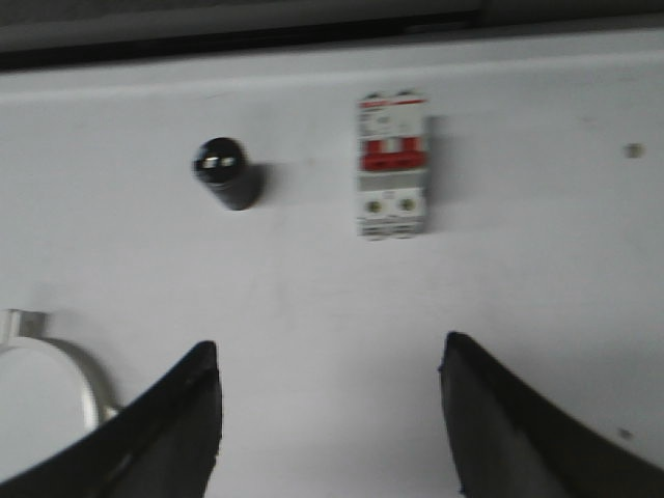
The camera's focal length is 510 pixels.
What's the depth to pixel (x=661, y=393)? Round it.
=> Around 28 cm
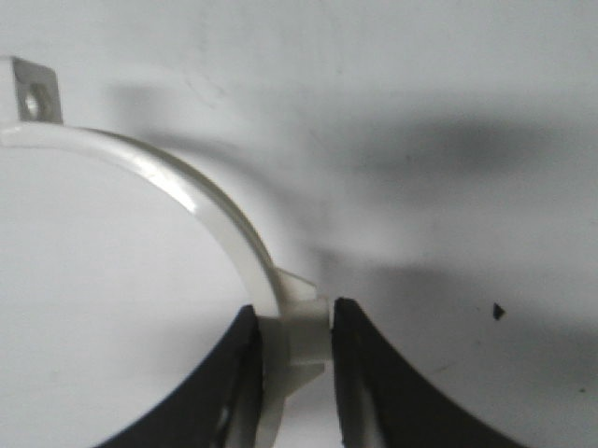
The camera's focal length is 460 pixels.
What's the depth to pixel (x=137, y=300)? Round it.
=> Around 17 cm
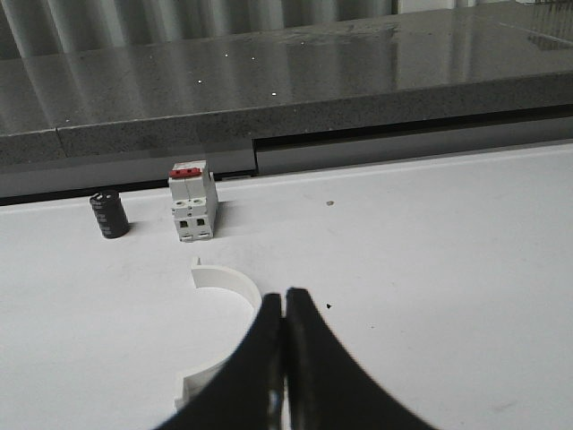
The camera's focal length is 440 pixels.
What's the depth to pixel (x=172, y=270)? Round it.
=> Around 43 cm
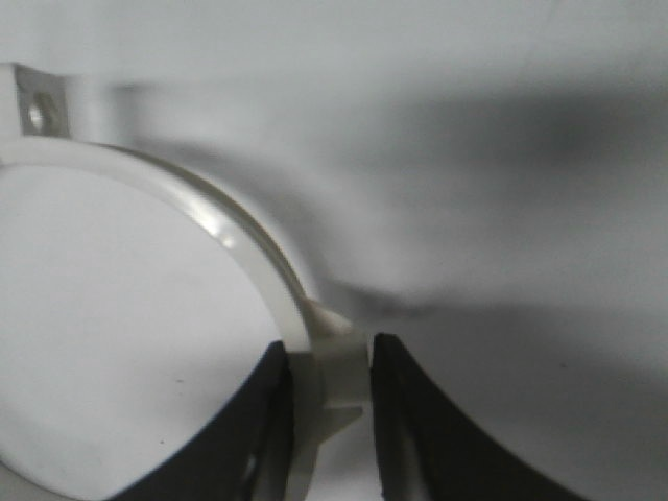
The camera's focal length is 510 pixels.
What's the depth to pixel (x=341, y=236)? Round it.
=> Around 14 cm
